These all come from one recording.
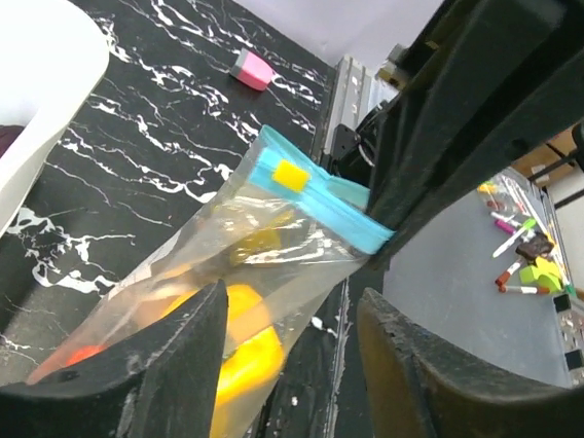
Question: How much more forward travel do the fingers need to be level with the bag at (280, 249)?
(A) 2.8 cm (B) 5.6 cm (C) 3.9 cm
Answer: C

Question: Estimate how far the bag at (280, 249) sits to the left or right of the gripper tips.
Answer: 0.5 cm left

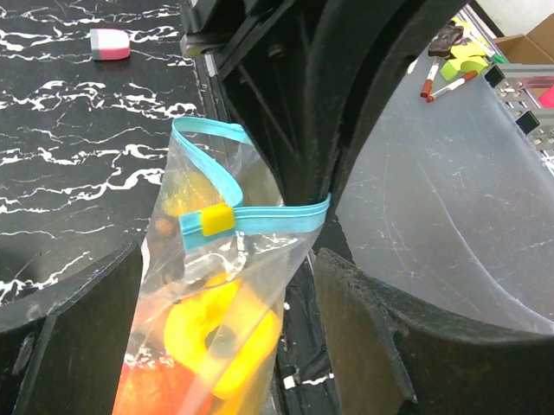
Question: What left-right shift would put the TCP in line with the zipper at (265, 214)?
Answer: 1.6 cm right

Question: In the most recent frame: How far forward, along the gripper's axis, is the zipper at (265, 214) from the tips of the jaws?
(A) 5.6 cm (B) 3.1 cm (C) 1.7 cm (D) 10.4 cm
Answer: C

